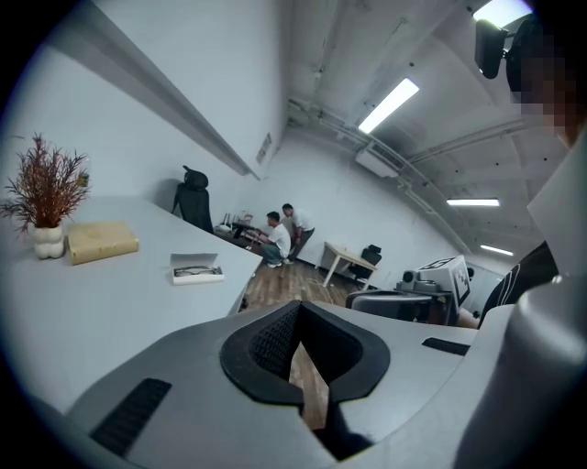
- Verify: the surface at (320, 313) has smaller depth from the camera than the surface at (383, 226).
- yes
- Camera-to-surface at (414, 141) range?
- 1.94 metres
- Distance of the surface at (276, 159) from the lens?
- 2.96 metres
